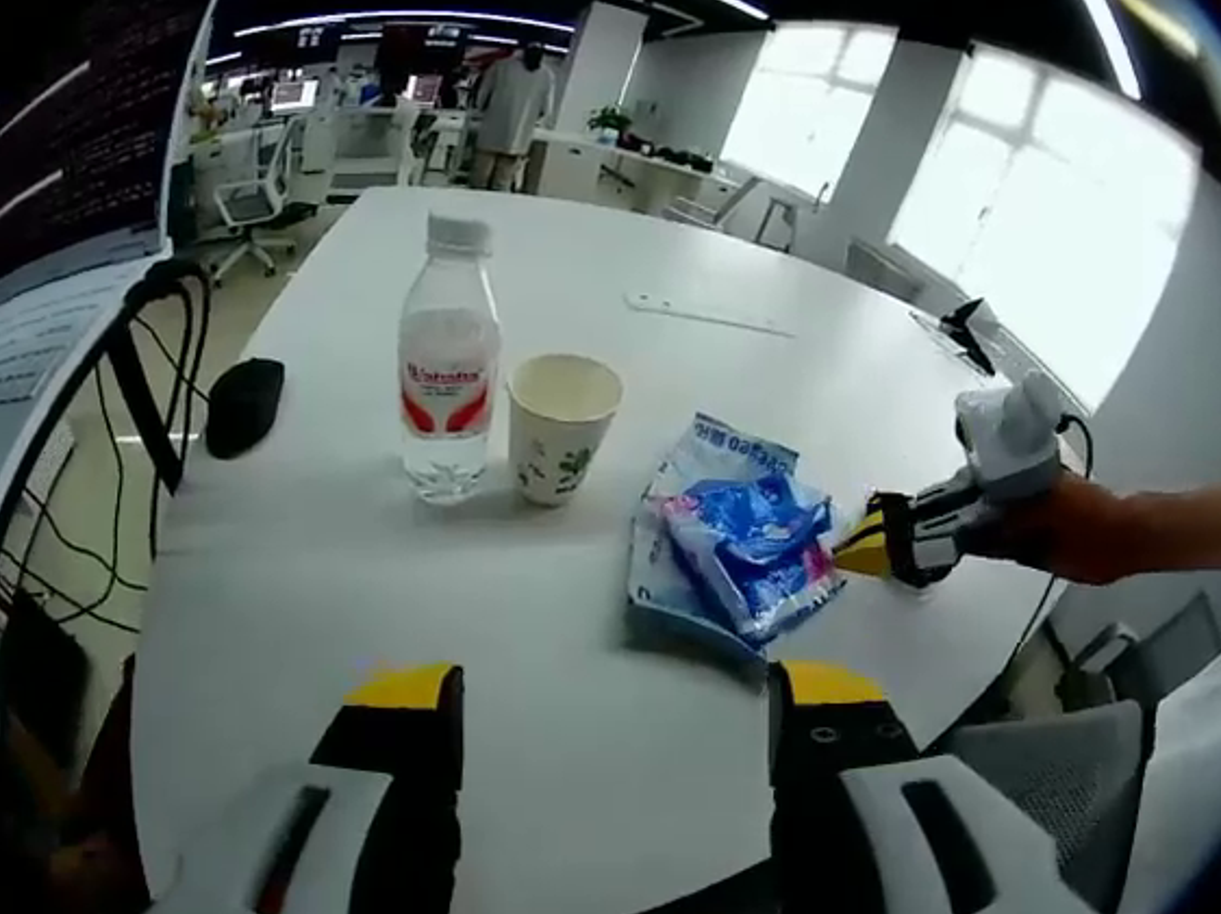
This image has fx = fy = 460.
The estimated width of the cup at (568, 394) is 5.7 cm.
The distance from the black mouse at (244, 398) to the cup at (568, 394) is 24.9 cm.
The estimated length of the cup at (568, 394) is 9.6 cm.
